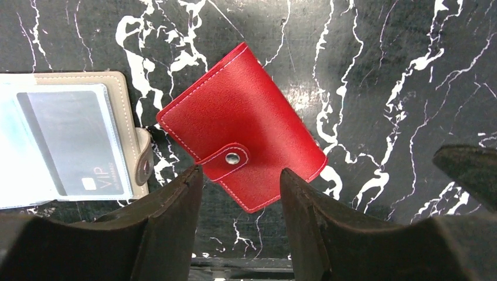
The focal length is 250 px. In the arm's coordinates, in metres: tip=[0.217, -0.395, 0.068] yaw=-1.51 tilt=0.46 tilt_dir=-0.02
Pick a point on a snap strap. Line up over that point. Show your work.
Snap strap: pixel (228, 160)
Going straight down, the gripper lands at: (238, 155)
Offset right in the picture ≈ -0.007 m
Offset up in the picture ≈ -0.005 m
Picture right, in the arm's axes = (cos(yaw), sin(yaw)) = (cos(-1.51), sin(-1.51)) = (0.061, -0.998)
Picture up, in the arm's axes = (-sin(yaw), cos(yaw)) = (0.998, 0.061)
Move = offset right × picture right + offset up × picture up = -0.007 × (0.061, -0.998) + (-0.005) × (0.998, 0.061) = (-0.005, 0.007) m
Target = tip + move = (0.217, -0.395) + (-0.005, 0.007) = (0.212, -0.388) m
Distance to move = √((-0.005)² + 0.007²) = 0.009 m
Already lined up (within 0.02 m)? 0.009 < 0.02, so yes
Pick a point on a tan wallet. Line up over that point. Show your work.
Tan wallet: pixel (76, 147)
Going straight down, the gripper lands at: (238, 155)
Offset right in the picture ≈ -0.119 m
Offset up in the picture ≈ -0.002 m
Picture right, in the arm's axes = (cos(yaw), sin(yaw)) = (cos(-1.51), sin(-1.51)) = (0.061, -0.998)
Picture up, in the arm's axes = (-sin(yaw), cos(yaw)) = (0.998, 0.061)
Move = offset right × picture right + offset up × picture up = -0.119 × (0.061, -0.998) + (-0.002) × (0.998, 0.061) = (-0.009, 0.119) m
Target = tip + move = (0.217, -0.395) + (-0.009, 0.119) = (0.208, -0.276) m
Distance to move = √((-0.009)² + 0.119²) = 0.119 m
Already lined up (within 0.02 m)? 0.119 ≥ 0.02, so no
